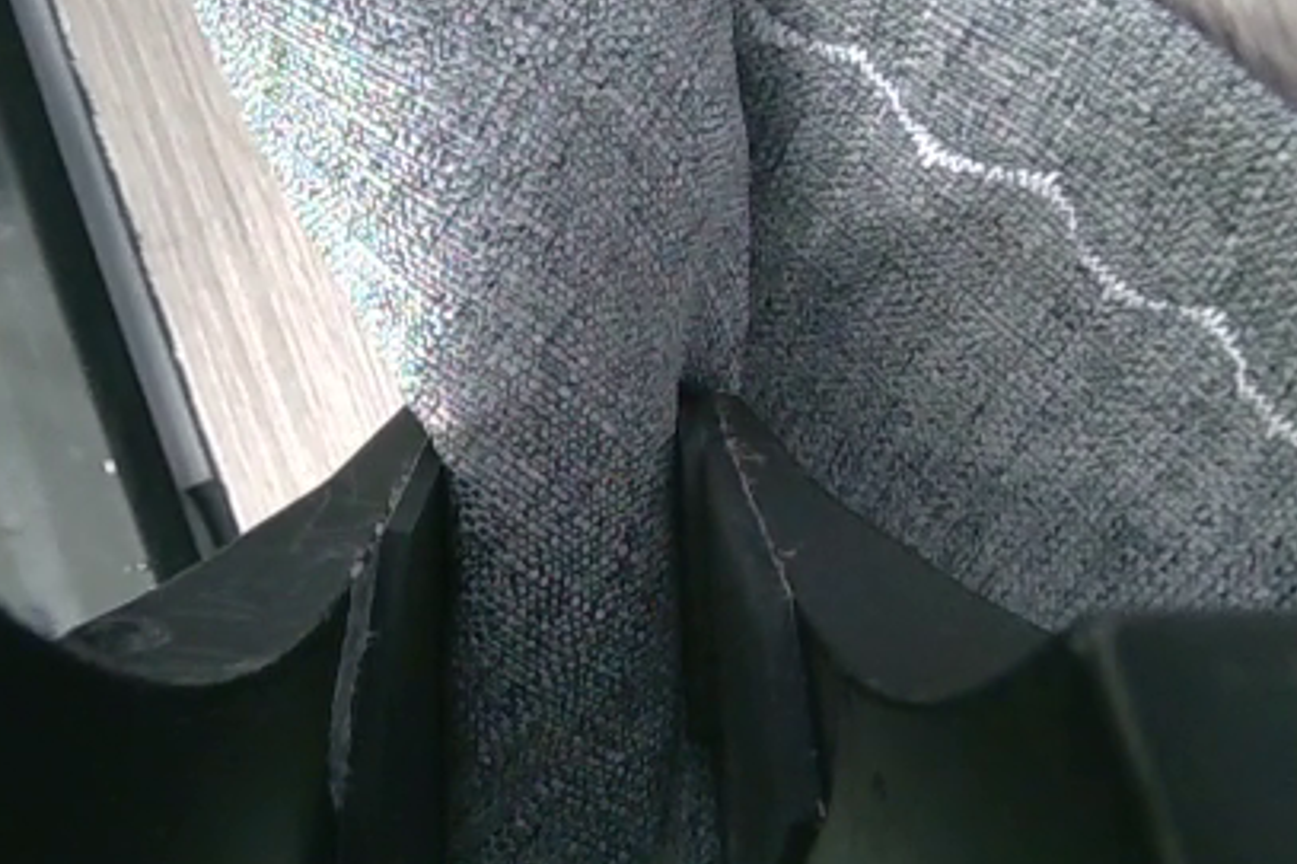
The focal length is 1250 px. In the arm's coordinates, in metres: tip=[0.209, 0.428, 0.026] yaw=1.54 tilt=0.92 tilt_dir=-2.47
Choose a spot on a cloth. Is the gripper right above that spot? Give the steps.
Cloth: at (645, 78)
Going straight down, the gripper lands at: (648, 393)
Offset right in the picture ≈ 0.018 m
Offset up in the picture ≈ 0.042 m
Picture right, in the arm's axes = (cos(yaw), sin(yaw)) = (cos(1.54), sin(1.54)) = (0.031, 1.000)
Picture up, in the arm's axes = (-sin(yaw), cos(yaw)) = (-1.000, 0.031)
Move = offset right · picture right + offset up · picture up = 0.018 · (0.031, 1.000) + 0.042 · (-1.000, 0.031) = (-0.041, 0.019) m
Target = tip + move = (0.209, 0.428) + (-0.041, 0.019) = (0.168, 0.447) m
Distance to move = √((-0.041)² + 0.019²) = 0.045 m
Lined up (within 0.02 m)? 0.045 ≥ 0.02, so no
